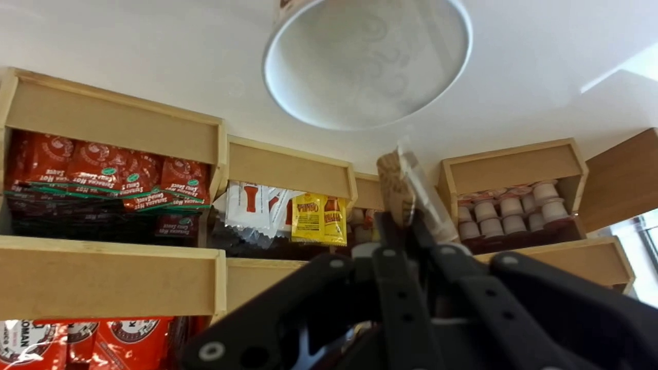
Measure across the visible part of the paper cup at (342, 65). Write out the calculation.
Actual size: about 8.9 cm
Endpoints: (262, 65), (465, 65)
Size in pixels = 465 - 262 = 203 px
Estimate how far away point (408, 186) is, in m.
0.155
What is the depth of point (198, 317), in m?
0.304
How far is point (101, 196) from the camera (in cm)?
31.4
